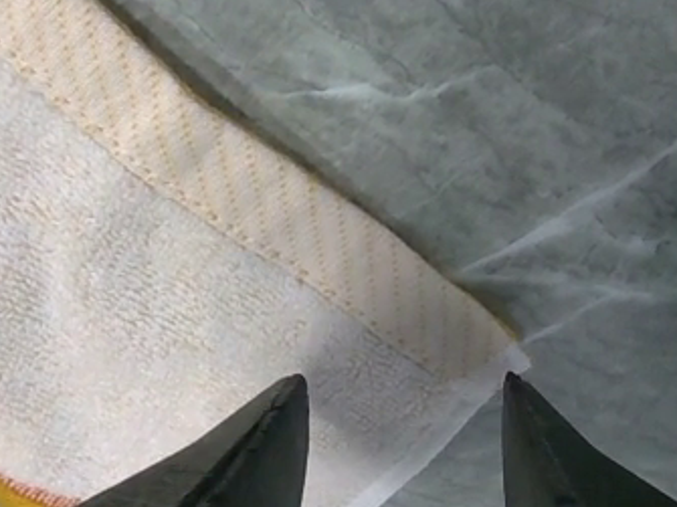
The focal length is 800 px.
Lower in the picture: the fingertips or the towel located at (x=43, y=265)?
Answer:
the fingertips
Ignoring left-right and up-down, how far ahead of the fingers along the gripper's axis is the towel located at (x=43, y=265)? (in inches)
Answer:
0.5
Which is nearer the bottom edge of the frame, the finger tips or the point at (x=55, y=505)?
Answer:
the point at (x=55, y=505)
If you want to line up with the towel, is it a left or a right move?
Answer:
left
